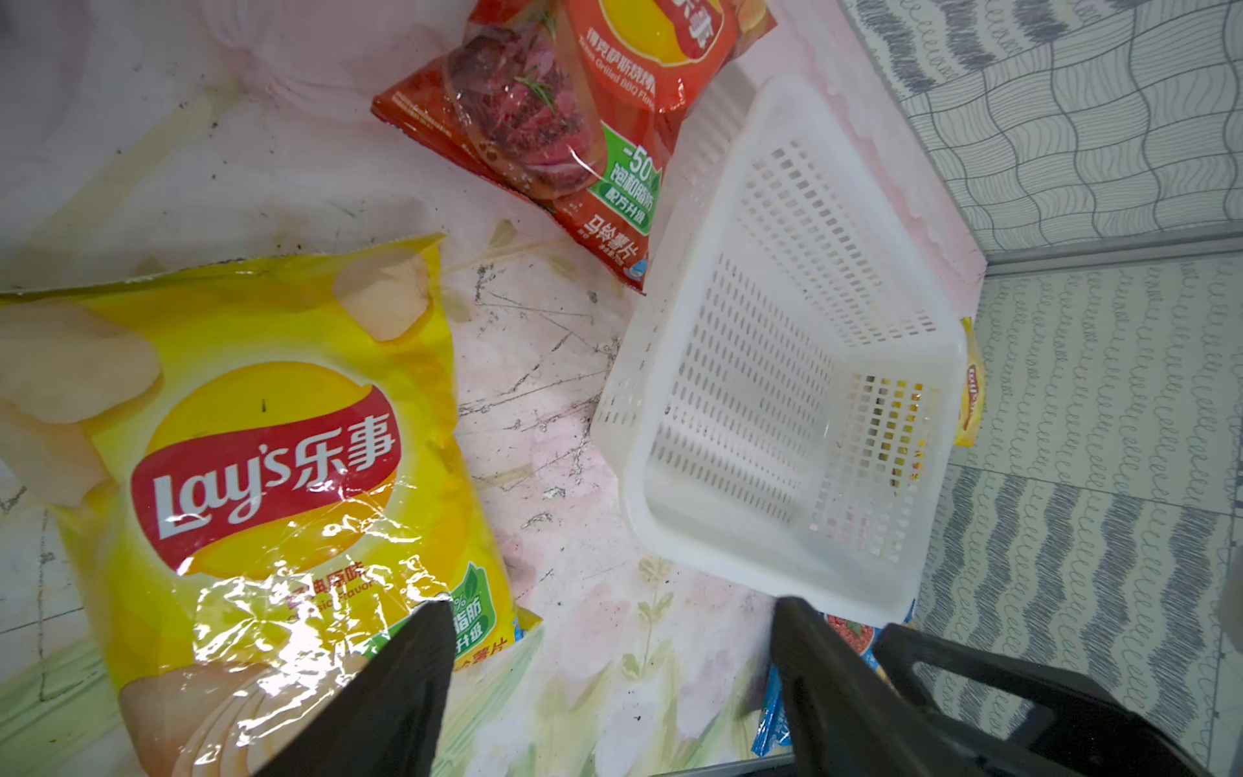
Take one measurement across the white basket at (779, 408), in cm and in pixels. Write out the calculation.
Real size ≈ 26.8 cm
Edges: (732, 580), (860, 159)
Size in the image = sqrt((860 - 732)^2 + (580 - 159)^2) = 440 px
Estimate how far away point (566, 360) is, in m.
0.296
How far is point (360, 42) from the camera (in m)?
0.220
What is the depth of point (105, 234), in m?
0.176
